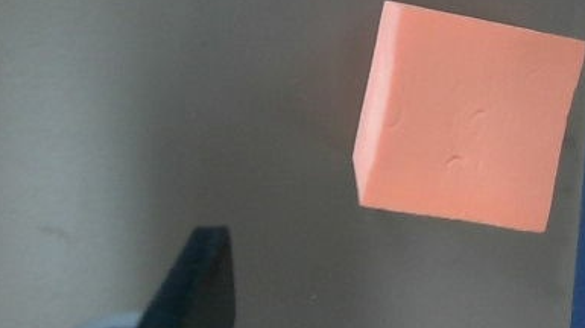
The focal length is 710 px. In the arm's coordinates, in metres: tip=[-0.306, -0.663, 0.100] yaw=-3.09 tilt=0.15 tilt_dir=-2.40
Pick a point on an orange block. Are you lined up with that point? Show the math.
Orange block: pixel (468, 94)
Where the gripper would land: (412, 180)
Gap right in the image ≈ 0.017 m
Gap up in the image ≈ 0.026 m
Image right, in the arm's axes = (cos(yaw), sin(yaw)) = (cos(-3.09), sin(-3.09)) = (-0.999, -0.052)
Image up, in the arm's axes = (-sin(yaw), cos(yaw)) = (0.052, -0.999)
Move = gap right × image right + gap up × image up = 0.017 × (-0.999, -0.052) + 0.026 × (0.052, -0.999) = (-0.016, -0.027) m
Goal = tip + move = (-0.306, -0.663) + (-0.016, -0.027) = (-0.322, -0.690) m
Distance to move = √((-0.016)² + (-0.027)²) = 0.031 m
Lined up (within 0.02 m)? 0.031 ≥ 0.02, so no
